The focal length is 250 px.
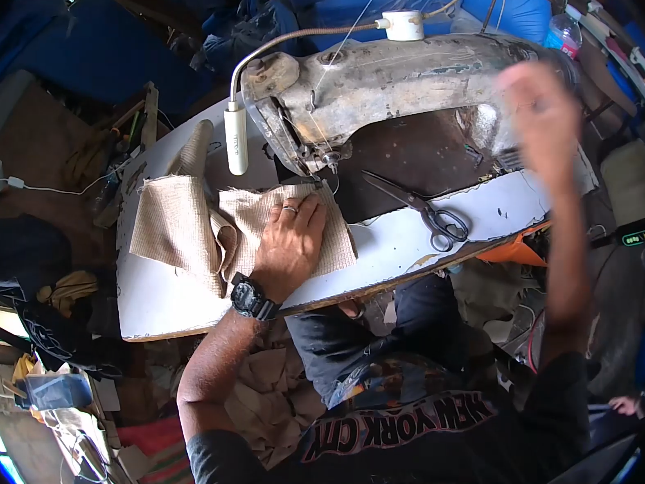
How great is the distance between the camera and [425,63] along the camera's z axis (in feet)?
0.581

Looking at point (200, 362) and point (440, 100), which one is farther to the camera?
point (200, 362)

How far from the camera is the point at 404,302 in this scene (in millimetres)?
565

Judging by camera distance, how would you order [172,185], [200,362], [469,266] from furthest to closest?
1. [469,266]
2. [172,185]
3. [200,362]

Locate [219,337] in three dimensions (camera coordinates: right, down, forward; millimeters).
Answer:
(-144, 134, 313)

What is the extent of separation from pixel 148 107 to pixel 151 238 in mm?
795

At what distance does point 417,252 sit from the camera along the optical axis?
13.93 inches

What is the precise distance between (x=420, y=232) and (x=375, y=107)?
204 millimetres

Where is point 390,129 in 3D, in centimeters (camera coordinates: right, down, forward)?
(12.2, -20.1, 40.9)

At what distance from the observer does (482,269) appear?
2.995 feet

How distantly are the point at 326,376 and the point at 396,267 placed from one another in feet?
1.142

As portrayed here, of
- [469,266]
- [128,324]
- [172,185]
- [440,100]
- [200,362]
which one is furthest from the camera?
[469,266]

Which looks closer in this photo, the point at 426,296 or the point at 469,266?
the point at 426,296

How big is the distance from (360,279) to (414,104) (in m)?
0.247

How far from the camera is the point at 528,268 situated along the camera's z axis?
909mm

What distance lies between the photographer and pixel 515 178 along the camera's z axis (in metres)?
0.333

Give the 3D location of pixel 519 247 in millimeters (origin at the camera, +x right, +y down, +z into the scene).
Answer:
(361, 11, 356)

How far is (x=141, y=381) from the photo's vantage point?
3.759ft

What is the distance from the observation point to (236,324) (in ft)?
1.030

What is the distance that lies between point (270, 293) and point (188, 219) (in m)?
0.183

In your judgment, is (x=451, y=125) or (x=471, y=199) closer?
(x=471, y=199)

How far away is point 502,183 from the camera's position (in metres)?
0.339

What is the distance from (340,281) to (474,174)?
0.289 m
